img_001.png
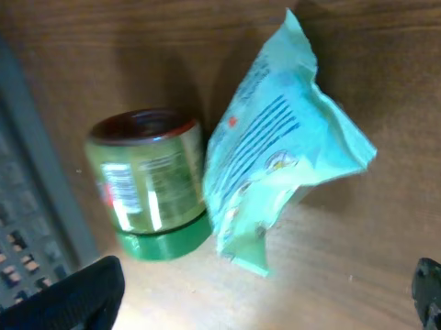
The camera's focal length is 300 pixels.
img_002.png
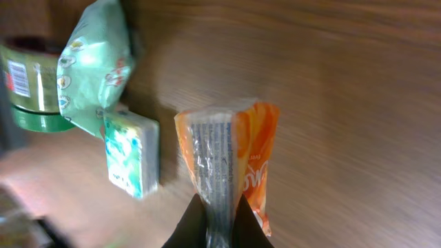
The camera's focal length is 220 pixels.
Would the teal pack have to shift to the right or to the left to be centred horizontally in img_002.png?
right

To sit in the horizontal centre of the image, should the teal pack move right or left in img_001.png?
left

